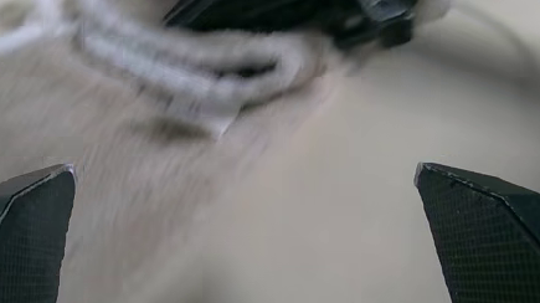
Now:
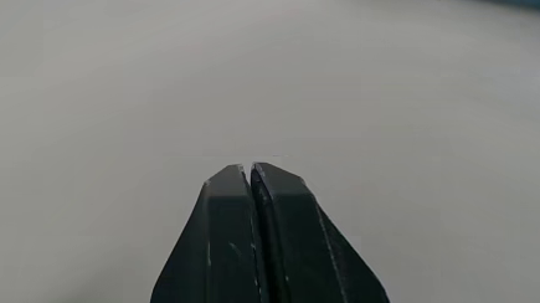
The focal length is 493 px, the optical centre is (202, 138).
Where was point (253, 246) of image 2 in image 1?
on the gripper
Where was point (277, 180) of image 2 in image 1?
on the gripper
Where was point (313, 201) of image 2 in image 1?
on the gripper
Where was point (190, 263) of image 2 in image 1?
on the gripper
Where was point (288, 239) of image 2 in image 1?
on the gripper
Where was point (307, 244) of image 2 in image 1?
on the gripper
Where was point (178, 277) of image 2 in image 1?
on the gripper
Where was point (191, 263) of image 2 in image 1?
on the gripper
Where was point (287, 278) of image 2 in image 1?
on the gripper
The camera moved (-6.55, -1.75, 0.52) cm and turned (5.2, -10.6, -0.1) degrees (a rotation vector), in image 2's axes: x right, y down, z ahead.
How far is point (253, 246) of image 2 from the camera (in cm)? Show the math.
Same point in image 1: it moves with the camera, so can't triangulate
Depth by eye ≈ 7.0 cm
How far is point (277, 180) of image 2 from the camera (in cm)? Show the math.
Same point in image 1: it moves with the camera, so can't triangulate
Depth by eye ≈ 8.2 cm
